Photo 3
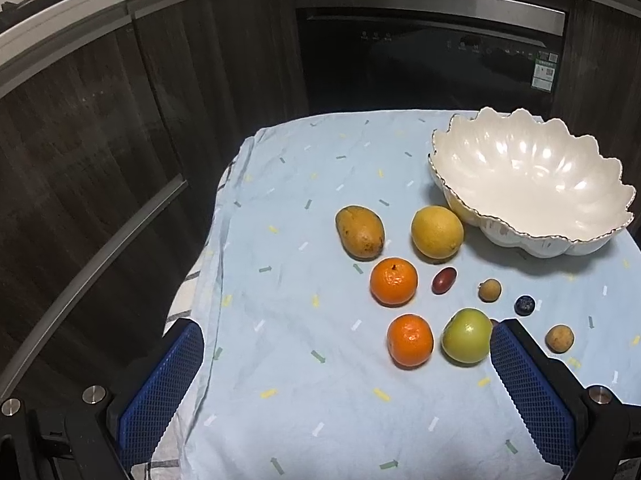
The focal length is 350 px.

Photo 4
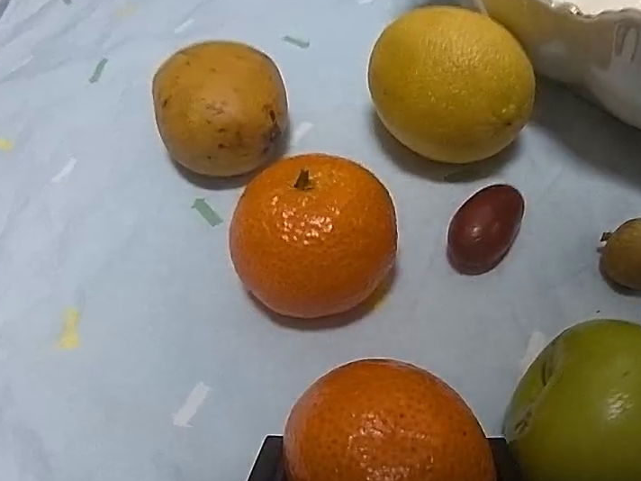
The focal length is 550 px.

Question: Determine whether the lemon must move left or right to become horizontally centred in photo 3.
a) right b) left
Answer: b)

